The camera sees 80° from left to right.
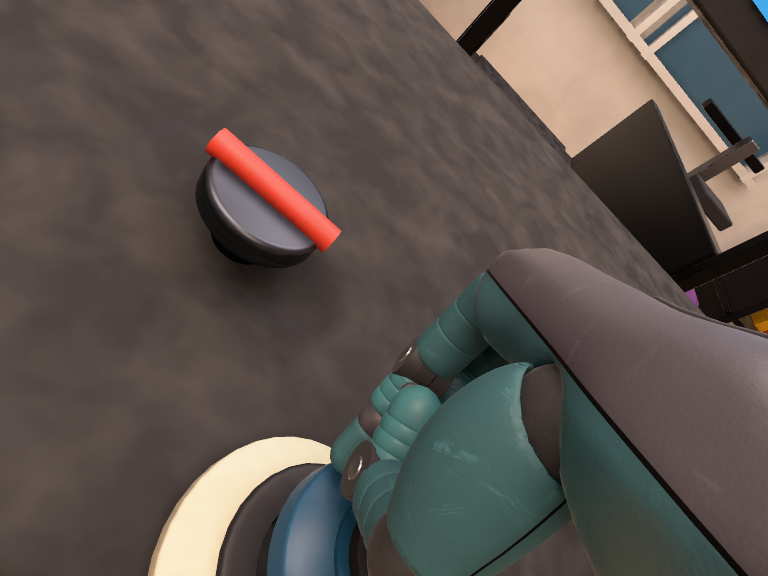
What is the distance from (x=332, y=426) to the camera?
0.796ft

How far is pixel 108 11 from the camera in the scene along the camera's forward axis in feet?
0.94

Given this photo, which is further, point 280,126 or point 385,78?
point 385,78

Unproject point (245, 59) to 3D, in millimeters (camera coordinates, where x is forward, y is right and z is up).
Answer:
(350, -106, 175)

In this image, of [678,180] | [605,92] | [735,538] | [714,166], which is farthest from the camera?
[605,92]

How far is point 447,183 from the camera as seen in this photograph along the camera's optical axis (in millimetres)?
462

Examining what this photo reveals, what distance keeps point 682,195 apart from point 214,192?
1.92 meters

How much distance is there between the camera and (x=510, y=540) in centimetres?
8.0

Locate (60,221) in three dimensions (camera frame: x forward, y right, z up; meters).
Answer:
(0.206, -0.145, 0.030)

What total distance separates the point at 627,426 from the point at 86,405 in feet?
0.63

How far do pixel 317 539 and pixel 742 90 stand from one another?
12.741 feet

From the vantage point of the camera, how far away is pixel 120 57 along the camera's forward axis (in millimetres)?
274

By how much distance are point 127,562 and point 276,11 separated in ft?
1.41

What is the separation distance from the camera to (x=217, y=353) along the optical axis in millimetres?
222

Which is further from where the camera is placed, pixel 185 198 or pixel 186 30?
pixel 186 30

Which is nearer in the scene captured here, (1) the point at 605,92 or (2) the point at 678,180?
(2) the point at 678,180

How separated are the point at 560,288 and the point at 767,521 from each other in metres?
0.05

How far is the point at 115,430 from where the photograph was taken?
0.18m

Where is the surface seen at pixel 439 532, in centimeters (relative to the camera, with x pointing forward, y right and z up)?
(8.4, 1.0, -4.5)

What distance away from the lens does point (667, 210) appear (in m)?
1.71

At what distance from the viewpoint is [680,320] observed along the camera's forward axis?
7.2cm

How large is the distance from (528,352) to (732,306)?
11.598 feet

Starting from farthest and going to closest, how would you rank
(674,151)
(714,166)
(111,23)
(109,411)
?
(714,166) > (674,151) > (111,23) > (109,411)
